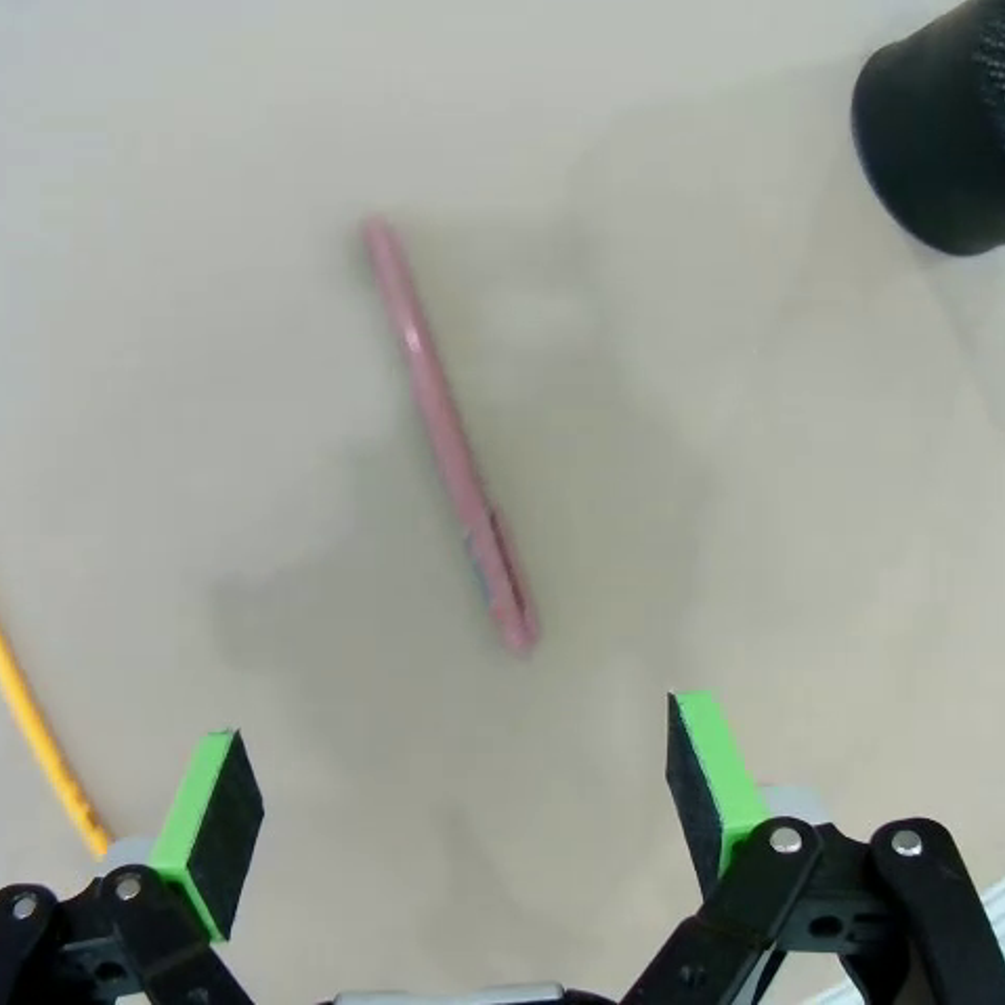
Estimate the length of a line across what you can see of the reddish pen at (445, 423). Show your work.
Real span ≈ 14.5 cm
Endpoints: (372, 218), (526, 651)
Span in the image = √((526 − 372)² + (651 − 218)²) = 460 px
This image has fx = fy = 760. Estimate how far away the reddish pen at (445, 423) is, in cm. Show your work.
Depth = focal length × real span ÷ span in the image = 760 × 14.5 ÷ 460 = 24.0 cm
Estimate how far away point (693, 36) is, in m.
0.206
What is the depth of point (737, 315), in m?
0.224
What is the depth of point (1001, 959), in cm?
6.3
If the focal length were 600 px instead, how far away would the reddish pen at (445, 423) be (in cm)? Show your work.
Depth = focal length × real span ÷ span in the image = 600 × 14.5 ÷ 460 = 18.9 cm
